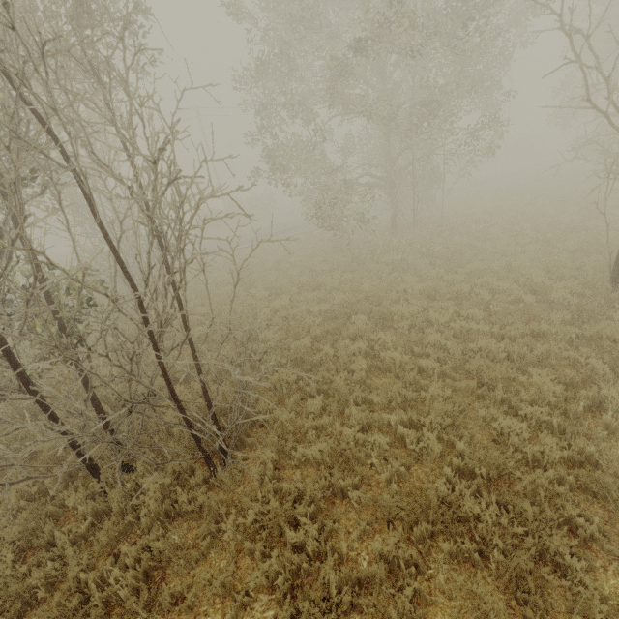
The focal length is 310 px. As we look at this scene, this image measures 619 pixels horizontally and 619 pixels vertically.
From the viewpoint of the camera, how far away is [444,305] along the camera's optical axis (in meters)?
8.96

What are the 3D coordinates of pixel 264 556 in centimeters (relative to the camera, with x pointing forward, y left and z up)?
(418, 61, -333)

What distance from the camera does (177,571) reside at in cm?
418

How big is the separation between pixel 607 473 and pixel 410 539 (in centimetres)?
269

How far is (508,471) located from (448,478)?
0.80 metres

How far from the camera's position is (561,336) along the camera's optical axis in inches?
264

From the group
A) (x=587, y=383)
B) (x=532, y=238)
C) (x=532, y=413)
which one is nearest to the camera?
(x=532, y=413)

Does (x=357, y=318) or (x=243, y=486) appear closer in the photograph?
(x=243, y=486)

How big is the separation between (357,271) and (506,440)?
28.9ft

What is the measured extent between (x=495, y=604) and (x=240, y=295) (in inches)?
456

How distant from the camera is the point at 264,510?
13.8ft

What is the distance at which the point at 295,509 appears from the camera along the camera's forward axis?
4352 mm

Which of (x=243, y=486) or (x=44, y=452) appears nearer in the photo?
(x=243, y=486)

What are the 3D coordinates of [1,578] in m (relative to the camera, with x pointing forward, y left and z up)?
(4.16, 4.14, -3.62)

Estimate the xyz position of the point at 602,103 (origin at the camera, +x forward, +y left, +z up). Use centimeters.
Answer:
(2125, -2009, 1411)

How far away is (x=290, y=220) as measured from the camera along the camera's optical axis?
3098 centimetres

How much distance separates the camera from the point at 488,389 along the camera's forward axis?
20.2 feet

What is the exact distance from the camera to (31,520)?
4754mm

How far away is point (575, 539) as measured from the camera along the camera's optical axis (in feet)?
11.4

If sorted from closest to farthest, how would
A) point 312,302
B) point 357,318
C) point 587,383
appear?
point 587,383 → point 357,318 → point 312,302

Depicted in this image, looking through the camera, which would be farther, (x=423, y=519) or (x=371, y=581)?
(x=423, y=519)
